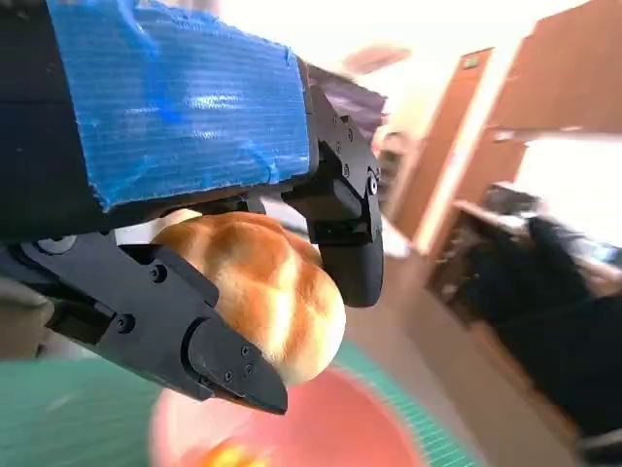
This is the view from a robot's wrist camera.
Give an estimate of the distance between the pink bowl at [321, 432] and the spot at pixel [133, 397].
7.6 inches.
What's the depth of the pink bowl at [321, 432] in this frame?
14.0 inches.
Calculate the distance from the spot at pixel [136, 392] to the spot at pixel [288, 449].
6.6 inches.
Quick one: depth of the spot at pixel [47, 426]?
12.7 inches.
